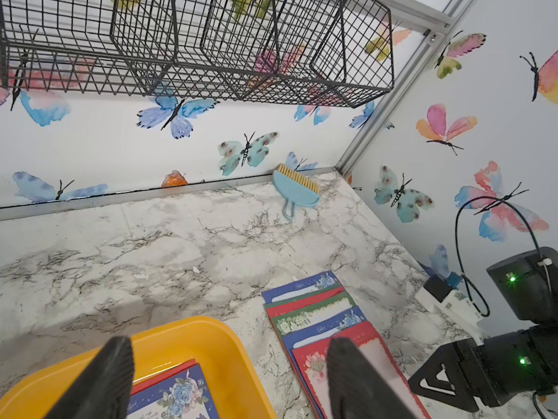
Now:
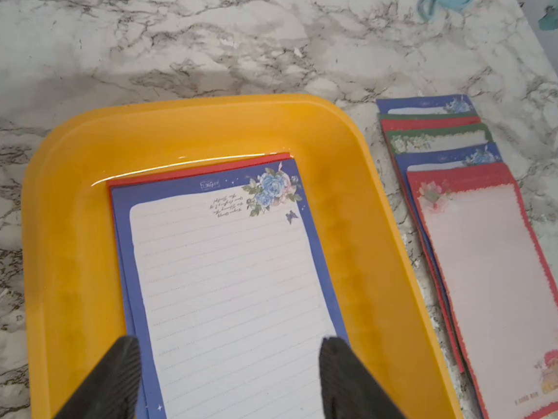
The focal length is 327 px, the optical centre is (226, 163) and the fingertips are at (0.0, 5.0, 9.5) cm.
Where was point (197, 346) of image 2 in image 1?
out of view
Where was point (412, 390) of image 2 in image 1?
out of view
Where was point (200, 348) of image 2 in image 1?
out of view
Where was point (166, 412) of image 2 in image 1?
out of view
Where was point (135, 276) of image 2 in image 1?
out of view
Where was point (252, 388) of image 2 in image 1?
out of view
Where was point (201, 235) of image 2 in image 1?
out of view
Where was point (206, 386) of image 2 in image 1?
out of view
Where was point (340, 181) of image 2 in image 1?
[234, 377]
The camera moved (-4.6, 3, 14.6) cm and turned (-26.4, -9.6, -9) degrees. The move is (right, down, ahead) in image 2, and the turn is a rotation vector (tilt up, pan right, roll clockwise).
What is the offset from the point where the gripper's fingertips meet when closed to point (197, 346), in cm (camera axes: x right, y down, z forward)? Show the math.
Match in image 1: out of view, so can't triangulate
Depth: about 24.0 cm
Right of the camera: about -2.2 cm
Down from the camera: about 12.6 cm
Offset = (right, down, depth) - fingertips = (-2.2, 12.6, 24.0) - (0.0, 5.0, 9.5) = (-2.2, 7.6, 14.5) cm
Between the fingers? no
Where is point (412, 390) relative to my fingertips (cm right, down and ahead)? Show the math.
Match in image 1: out of view, so can't triangulate
Depth: about 24.7 cm
Right of the camera: about 14.1 cm
Down from the camera: about 16.0 cm
Offset = (right, down, depth) - fingertips = (14.1, 16.0, 24.7) - (0.0, 5.0, 9.5) = (14.1, 11.0, 15.2) cm
Between the fingers? no
